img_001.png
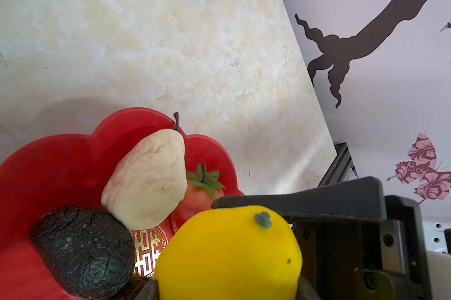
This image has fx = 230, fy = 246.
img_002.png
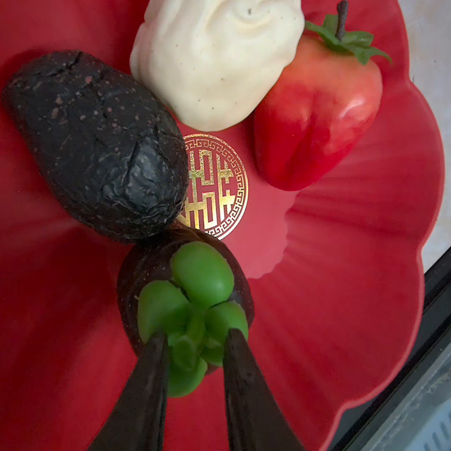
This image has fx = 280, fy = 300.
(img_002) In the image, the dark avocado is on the left.
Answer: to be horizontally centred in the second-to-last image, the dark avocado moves right.
